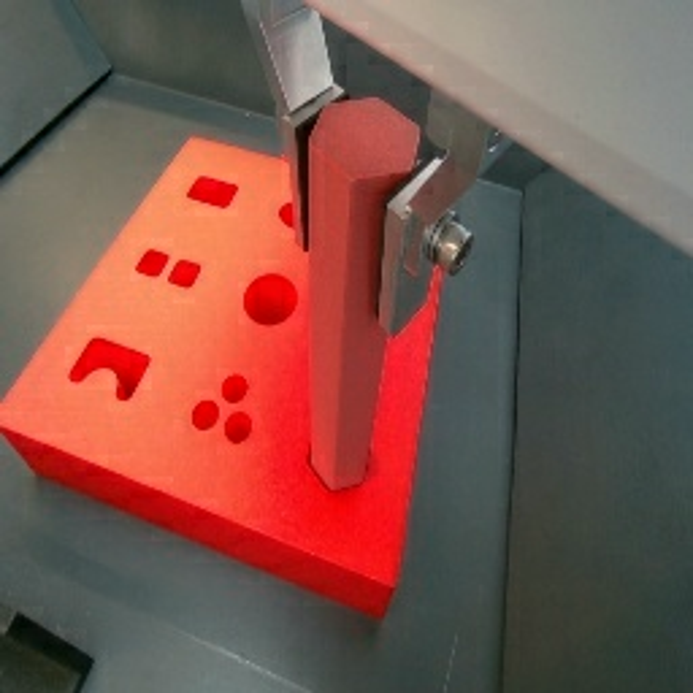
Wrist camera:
- distance from camera to pixel (537, 537): 24.9 cm
- farthest of pixel (613, 464) and pixel (326, 296): Pixel (613, 464)
- pixel (285, 101) vs pixel (220, 123) nearer: Pixel (285, 101)
- pixel (374, 596) z distance from camera: 21.9 cm
- distance from camera to pixel (261, 442): 23.5 cm
- measured distance pixel (261, 442) to pixel (374, 596): 8.6 cm
